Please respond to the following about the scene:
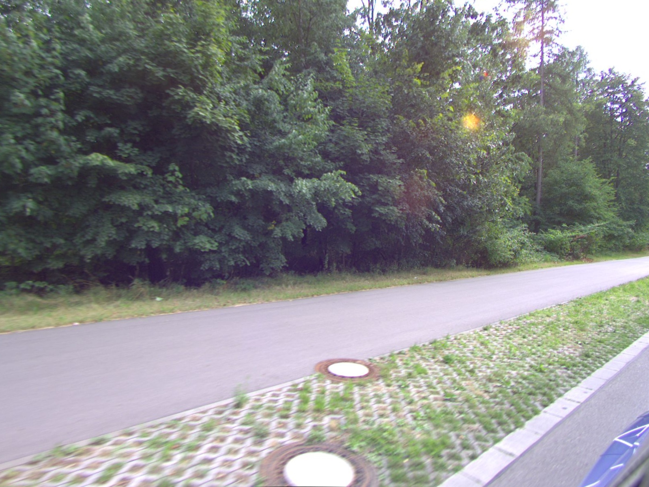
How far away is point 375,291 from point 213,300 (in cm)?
416

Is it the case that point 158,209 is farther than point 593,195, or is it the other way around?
point 593,195

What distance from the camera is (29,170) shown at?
7.36m

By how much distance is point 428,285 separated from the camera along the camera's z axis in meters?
11.9

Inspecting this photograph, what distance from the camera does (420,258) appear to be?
17.3 m

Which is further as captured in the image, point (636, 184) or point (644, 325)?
point (636, 184)

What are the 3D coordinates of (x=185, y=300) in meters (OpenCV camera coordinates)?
(-2.89, 1.14, 8.22)

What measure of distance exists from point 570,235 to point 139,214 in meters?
27.9

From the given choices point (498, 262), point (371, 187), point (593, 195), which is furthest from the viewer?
point (593, 195)

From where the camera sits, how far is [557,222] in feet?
102

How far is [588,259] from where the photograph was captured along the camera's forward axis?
26.6 meters

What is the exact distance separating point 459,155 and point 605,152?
40.6m

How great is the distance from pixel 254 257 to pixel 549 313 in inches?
271

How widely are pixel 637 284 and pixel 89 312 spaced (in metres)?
15.6

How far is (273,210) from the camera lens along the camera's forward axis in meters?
11.7

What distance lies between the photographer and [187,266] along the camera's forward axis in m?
11.2

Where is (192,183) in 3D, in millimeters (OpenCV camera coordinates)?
(-4054, -1777, 12142)

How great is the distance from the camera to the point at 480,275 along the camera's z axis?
1499 cm

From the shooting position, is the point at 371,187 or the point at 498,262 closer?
the point at 371,187

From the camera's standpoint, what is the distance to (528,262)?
20714 mm

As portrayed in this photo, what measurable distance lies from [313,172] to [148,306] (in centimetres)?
710

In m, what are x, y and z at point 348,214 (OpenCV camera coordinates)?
(0.80, -0.95, 13.74)

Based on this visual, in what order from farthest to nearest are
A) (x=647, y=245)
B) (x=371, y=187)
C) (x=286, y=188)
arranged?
1. (x=647, y=245)
2. (x=371, y=187)
3. (x=286, y=188)
